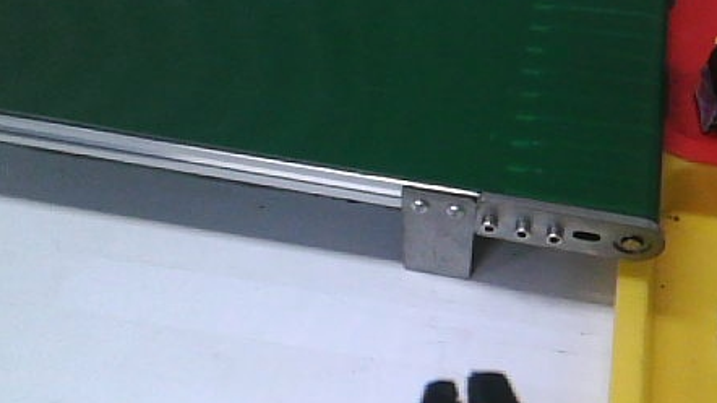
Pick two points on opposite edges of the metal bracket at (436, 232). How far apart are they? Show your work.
Physical size: about 3.3 cm
Edge pixels: (404, 232), (474, 232)
Apparent size = 474 - 404 = 70 px
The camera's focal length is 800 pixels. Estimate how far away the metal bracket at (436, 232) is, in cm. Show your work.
Depth = focal length * physical size / apparent size = 800 * 3.3 / 70 = 37.7 cm
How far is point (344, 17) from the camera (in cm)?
39.4
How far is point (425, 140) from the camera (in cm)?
35.5
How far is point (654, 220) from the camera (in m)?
0.337
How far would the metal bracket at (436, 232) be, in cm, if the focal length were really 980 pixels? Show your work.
Depth = focal length * physical size / apparent size = 980 * 3.3 / 70 = 46.2 cm
